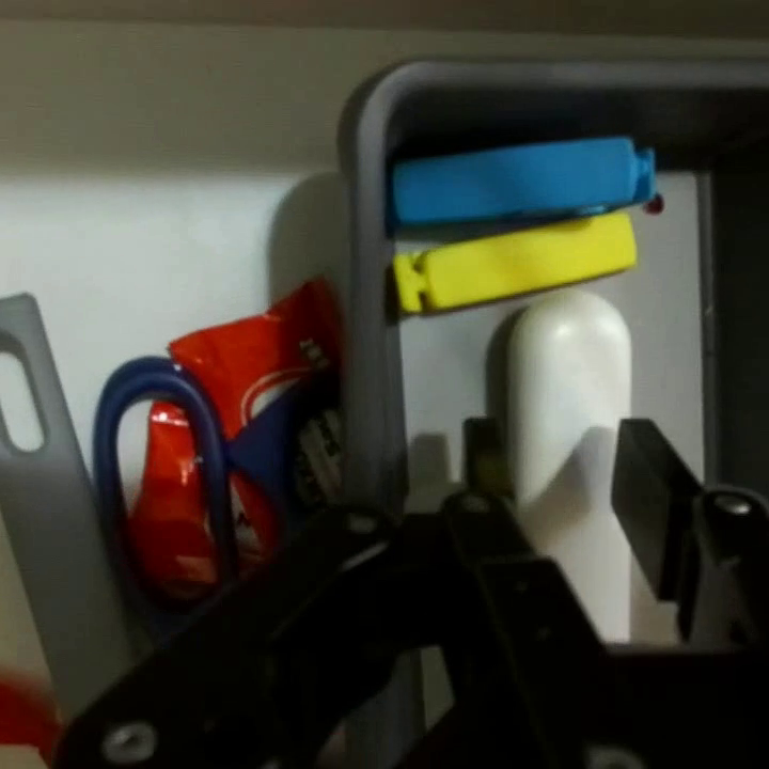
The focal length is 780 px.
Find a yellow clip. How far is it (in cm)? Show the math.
Pixel: (520, 262)
Opposite edges: (508, 233), (520, 296)
Size in pixels = √((520 - 508)² + (296 - 233)²) = 64 px
Physical size ≈ 1.5 cm
Distance from the camera = focal length · physical size / size in pixels = 780 · 1.5 / 64 = 18.3 cm
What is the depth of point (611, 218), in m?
0.186
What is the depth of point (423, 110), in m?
0.148
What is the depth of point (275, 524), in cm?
19.1
